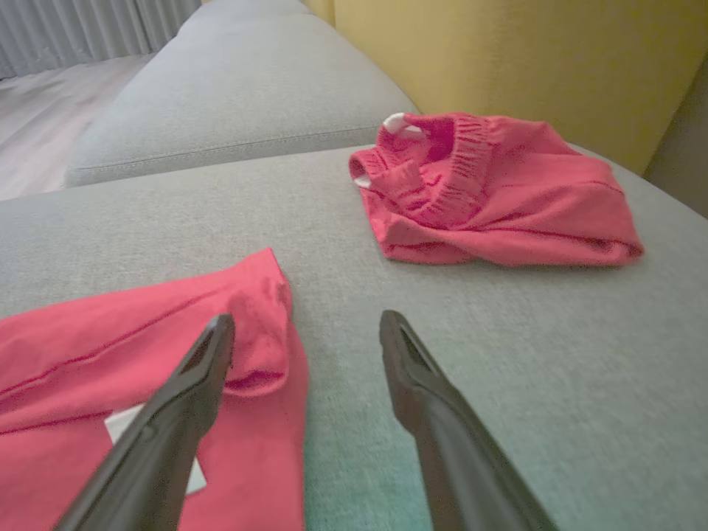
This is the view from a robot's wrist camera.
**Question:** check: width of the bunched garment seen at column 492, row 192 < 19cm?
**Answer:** yes

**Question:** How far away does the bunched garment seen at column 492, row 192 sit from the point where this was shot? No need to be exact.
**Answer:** ~21cm

